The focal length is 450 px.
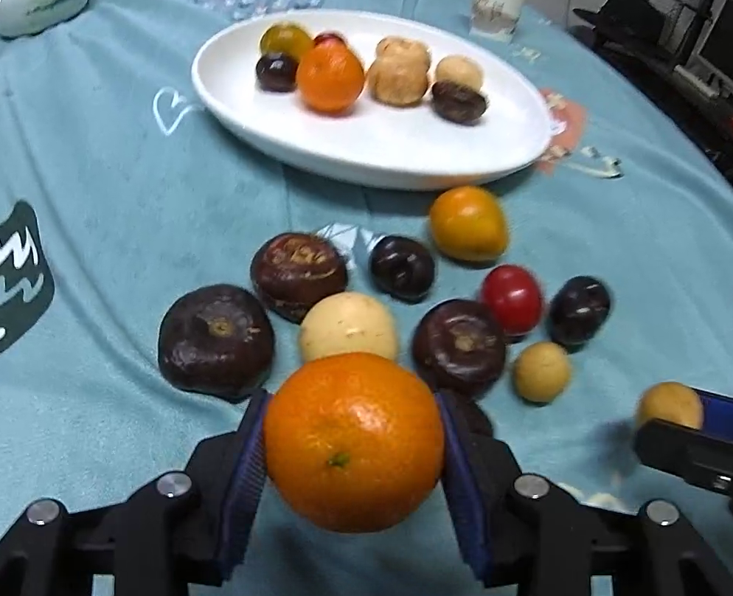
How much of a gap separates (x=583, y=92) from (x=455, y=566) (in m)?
0.433

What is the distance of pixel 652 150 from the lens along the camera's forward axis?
31.6 cm

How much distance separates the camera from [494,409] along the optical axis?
179mm

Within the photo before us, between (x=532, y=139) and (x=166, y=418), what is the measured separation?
0.889 ft

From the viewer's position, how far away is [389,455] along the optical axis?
9.3cm

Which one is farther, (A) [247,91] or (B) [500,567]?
(A) [247,91]

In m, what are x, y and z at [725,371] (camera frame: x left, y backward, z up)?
(-0.215, -0.206, -0.046)

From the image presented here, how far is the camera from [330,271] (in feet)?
0.611

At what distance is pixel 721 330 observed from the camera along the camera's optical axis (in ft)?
0.744

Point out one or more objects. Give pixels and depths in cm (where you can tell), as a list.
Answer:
- white oval plate [396,152]
- paper cup [499,1]: 41.8 cm

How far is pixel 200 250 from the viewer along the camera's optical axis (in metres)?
0.205

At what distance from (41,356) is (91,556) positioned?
0.129 meters

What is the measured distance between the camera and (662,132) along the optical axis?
1.226 ft

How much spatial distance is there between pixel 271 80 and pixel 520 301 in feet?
0.727

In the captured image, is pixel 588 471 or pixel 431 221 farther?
pixel 431 221

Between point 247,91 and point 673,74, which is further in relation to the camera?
point 673,74

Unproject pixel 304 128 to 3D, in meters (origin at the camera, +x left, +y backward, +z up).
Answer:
(0.039, -0.269, 0.106)

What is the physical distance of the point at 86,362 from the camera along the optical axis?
15.7 cm
